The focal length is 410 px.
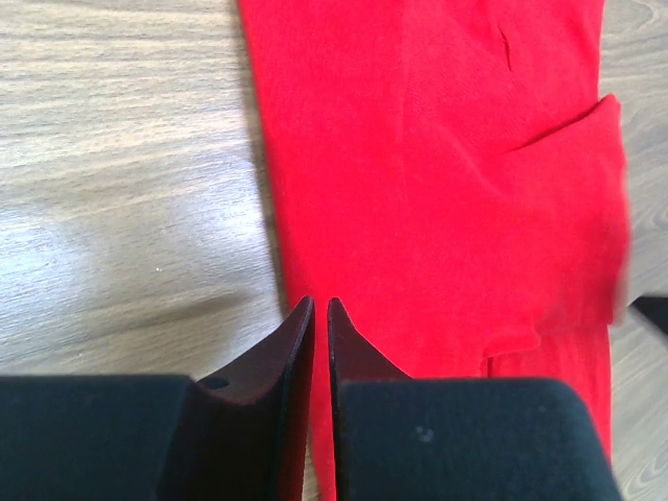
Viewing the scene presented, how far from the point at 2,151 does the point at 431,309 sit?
0.188 m

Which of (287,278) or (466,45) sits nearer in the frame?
(287,278)

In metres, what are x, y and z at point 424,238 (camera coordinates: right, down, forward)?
(0.045, -0.009, 0.209)

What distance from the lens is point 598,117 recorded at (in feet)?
0.902

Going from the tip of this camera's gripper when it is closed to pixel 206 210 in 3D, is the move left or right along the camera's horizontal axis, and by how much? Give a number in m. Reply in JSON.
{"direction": "left", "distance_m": 0.047}

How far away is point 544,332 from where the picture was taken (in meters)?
0.262

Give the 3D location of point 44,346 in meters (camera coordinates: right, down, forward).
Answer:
(-0.104, 0.032, 0.143)

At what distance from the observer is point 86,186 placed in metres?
0.146

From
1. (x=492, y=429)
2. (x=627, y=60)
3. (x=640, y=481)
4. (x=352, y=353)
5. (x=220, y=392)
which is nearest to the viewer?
(x=492, y=429)

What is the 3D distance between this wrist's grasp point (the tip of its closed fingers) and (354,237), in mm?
51

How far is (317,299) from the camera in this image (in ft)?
0.600

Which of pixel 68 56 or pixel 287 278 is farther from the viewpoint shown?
pixel 287 278

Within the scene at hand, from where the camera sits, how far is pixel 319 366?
0.584 ft

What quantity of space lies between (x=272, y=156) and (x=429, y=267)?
96 millimetres

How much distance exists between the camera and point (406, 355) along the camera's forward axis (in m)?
0.203

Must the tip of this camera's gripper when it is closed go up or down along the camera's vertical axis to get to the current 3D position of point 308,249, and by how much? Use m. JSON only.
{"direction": "up", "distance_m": 0.021}

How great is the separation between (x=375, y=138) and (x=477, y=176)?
6.7 centimetres

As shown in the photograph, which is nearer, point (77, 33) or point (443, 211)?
point (77, 33)

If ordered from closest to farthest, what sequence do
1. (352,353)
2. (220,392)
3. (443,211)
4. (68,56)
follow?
(220,392)
(352,353)
(68,56)
(443,211)

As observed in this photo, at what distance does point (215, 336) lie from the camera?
17.1 cm

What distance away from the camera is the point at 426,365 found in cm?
20.8

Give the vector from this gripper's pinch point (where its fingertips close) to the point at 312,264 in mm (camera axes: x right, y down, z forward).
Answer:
(-4, -15, 32)

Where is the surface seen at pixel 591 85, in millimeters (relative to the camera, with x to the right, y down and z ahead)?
(173, -116, 275)

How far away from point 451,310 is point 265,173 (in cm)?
11.9

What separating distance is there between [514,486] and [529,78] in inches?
10.68

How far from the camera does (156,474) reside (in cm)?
3.0

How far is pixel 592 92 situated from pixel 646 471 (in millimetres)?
320
